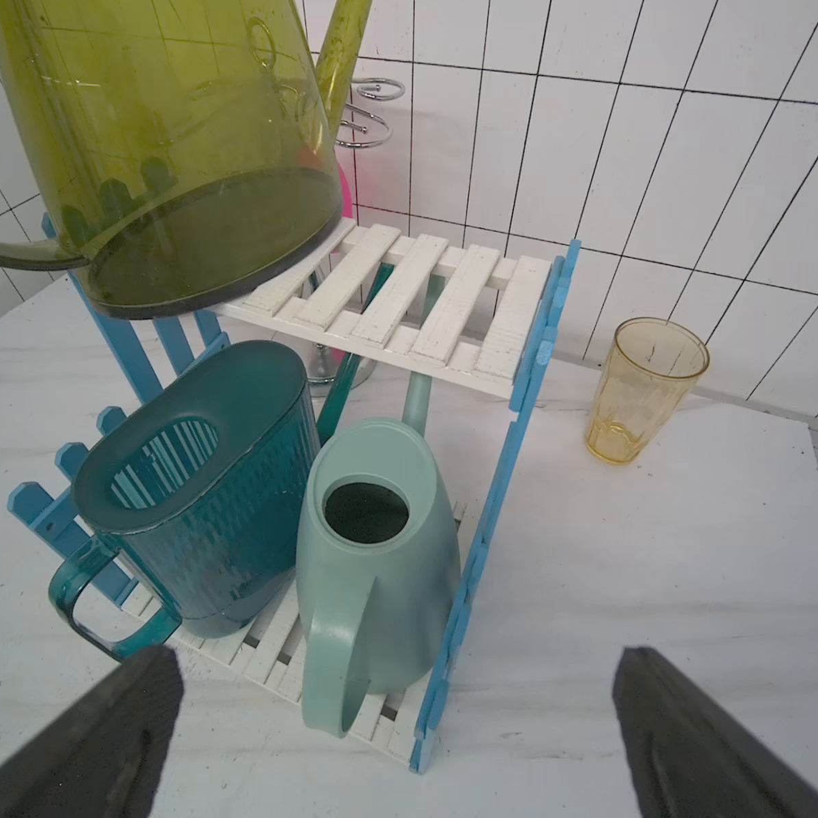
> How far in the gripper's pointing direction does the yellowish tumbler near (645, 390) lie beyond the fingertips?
33.3 centimetres.
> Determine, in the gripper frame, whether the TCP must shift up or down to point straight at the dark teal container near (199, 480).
Down.
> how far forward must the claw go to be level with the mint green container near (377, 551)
13.3 centimetres.
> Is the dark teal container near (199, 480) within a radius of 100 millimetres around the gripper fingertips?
No.
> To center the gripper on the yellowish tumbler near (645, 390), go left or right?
Right.
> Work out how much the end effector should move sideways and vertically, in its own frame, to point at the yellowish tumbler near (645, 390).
Right by 22.7 centimetres, then down by 9.0 centimetres.
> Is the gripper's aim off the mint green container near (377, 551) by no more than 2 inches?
No.
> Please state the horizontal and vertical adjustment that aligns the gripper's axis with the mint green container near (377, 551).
Left by 1.5 centimetres, then down by 9.3 centimetres.
